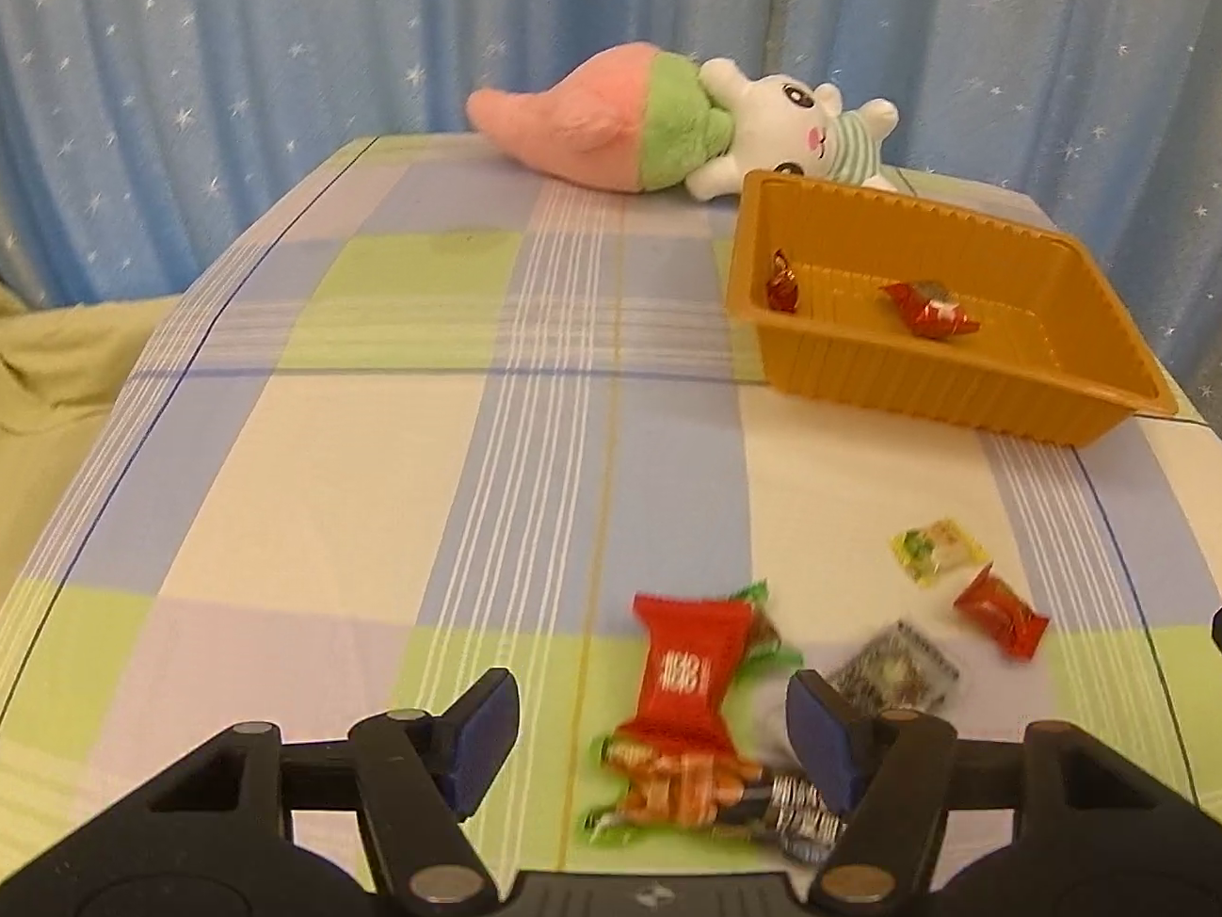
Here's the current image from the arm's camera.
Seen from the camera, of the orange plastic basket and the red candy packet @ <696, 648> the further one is the orange plastic basket.
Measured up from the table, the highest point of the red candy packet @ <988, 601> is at 0.7in.
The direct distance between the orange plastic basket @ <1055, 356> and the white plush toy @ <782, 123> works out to 11.3in.
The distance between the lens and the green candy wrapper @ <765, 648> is 11.2in.
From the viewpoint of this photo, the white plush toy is 20.2in away.
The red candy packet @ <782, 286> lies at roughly 17.1in from the camera.
